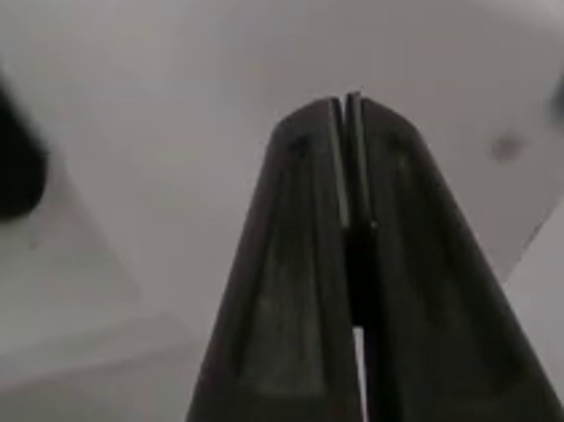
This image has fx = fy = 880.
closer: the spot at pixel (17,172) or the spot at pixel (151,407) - the spot at pixel (17,172)
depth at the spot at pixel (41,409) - 99cm
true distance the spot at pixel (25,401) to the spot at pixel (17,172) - 41cm
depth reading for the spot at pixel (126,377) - 100cm
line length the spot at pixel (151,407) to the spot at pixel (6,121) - 42cm
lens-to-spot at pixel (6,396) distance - 101cm
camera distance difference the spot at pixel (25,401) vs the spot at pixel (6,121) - 31cm
